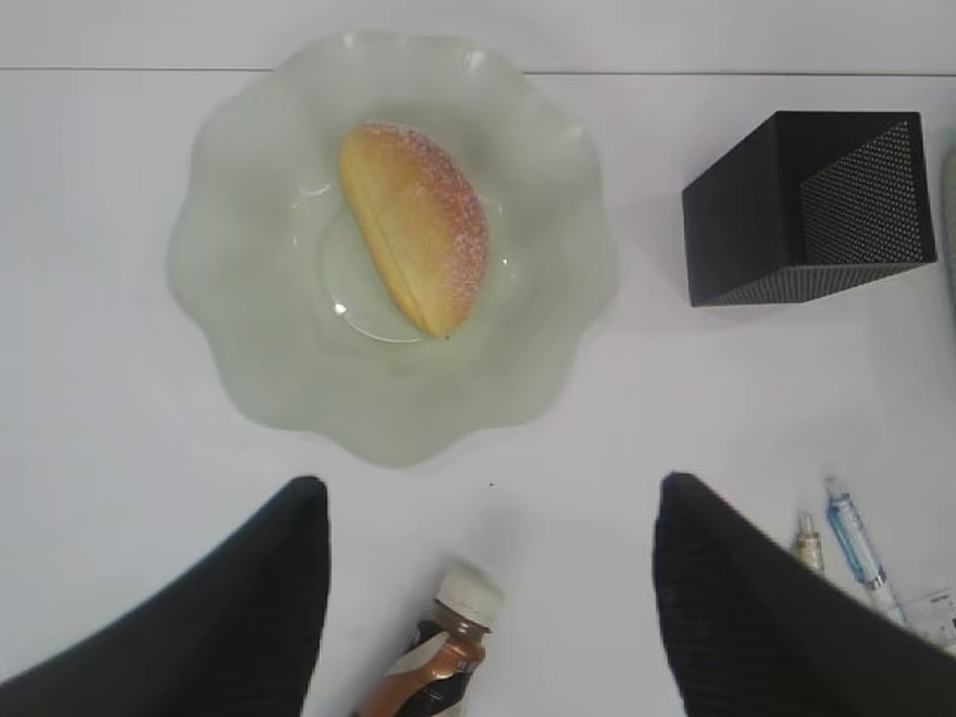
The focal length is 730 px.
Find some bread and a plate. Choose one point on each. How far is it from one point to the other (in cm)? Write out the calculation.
Bread: at (416, 208), depth ≈ 35.6 cm
Plate: at (271, 269), depth ≈ 39.3 cm
Difference in the image plane ≈ 8.5 cm
Depth difference = 39.3 - 35.6 = 3.7 cm
Distance = √(difference in the image plane² + depth difference²) = √(8.5² + 3.7²) = 9.3 cm
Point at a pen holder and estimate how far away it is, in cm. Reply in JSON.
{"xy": [811, 209], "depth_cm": 42.5}
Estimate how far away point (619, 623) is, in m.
0.402
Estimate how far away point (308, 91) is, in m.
0.378
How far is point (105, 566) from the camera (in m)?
0.377
